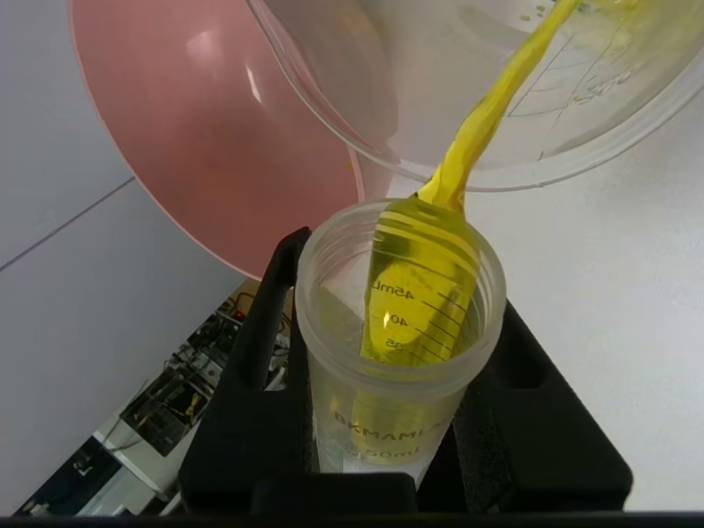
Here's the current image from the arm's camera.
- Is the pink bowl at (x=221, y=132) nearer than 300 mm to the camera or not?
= yep
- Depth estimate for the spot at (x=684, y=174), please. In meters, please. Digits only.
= 0.170
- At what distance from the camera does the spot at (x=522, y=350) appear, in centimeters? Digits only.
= 8.9
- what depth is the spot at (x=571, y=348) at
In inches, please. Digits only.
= 10.1
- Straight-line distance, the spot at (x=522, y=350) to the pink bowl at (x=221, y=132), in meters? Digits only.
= 0.208
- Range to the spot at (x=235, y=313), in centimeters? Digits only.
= 263.0
